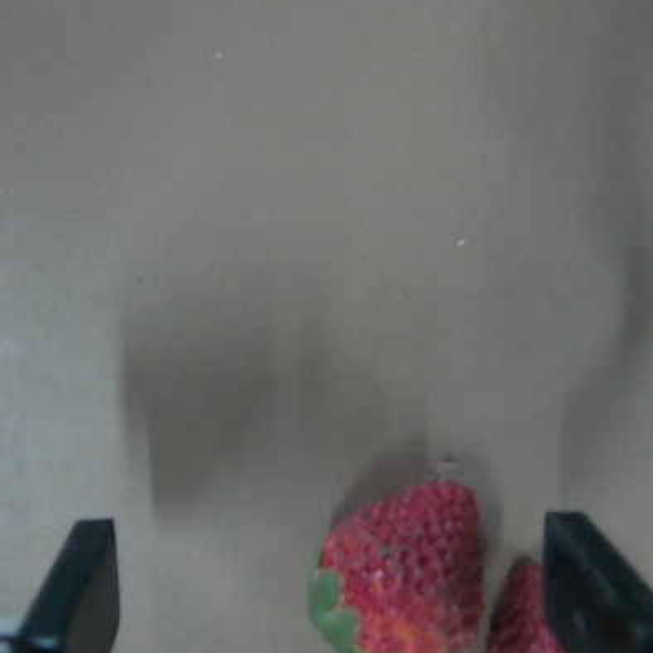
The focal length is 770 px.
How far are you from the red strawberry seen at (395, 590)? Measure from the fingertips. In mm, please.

Something like 22 mm.

